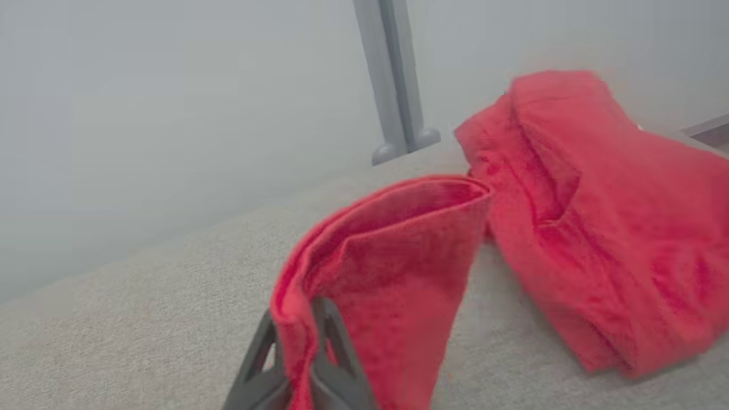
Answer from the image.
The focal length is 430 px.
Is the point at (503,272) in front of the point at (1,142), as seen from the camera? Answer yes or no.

yes

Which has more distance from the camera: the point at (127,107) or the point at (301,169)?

the point at (301,169)

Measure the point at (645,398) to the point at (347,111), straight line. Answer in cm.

about 53.8 centimetres

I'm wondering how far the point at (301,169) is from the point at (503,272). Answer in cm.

about 47.3 centimetres

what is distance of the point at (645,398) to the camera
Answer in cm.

about 17.8 centimetres

